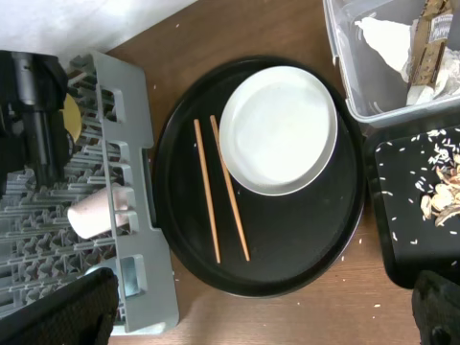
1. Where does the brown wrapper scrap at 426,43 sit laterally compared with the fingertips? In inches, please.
Around 7.2 in to the right.
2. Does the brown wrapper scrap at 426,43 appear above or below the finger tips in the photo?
The brown wrapper scrap at 426,43 appears above the finger tips in the photo.
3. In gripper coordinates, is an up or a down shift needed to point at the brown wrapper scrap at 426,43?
Go up.
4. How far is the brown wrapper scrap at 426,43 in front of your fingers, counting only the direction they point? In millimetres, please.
311 mm in the pointing direction.
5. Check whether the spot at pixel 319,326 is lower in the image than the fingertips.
Yes.
